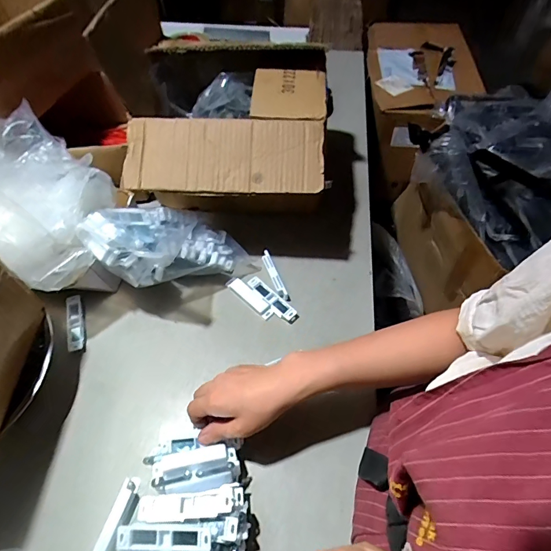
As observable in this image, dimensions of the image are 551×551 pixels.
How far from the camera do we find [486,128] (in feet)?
2.81

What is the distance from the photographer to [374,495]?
0.38m

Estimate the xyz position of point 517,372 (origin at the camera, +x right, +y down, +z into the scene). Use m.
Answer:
(0.148, 0.060, 0.241)

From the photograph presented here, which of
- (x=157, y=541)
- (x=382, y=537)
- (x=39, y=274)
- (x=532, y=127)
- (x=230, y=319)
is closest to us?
(x=382, y=537)

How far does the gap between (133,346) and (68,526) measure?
225mm

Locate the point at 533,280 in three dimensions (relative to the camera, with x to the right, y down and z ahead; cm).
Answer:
(21.1, 0.4, 32.1)

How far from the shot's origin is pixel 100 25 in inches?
19.98

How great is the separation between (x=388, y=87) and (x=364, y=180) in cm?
49.2

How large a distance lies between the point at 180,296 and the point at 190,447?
0.24 meters

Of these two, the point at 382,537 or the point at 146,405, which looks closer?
the point at 382,537

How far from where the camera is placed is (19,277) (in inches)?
18.87

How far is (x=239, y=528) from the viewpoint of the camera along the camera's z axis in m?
0.42

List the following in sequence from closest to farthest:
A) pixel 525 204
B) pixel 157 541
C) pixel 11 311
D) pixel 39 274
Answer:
1. pixel 157 541
2. pixel 11 311
3. pixel 39 274
4. pixel 525 204

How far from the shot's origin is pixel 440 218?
843 millimetres

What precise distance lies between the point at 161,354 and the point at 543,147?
0.84 metres

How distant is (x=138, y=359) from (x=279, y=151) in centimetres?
35.8

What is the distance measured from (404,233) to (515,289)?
836 mm

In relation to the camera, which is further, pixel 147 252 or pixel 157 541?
pixel 147 252

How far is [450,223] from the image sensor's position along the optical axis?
80.5 cm

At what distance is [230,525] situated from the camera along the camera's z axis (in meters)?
0.41

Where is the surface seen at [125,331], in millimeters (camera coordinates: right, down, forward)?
(-223, 84, 584)

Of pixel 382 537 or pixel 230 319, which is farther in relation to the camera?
pixel 230 319

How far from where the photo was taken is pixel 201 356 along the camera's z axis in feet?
1.89
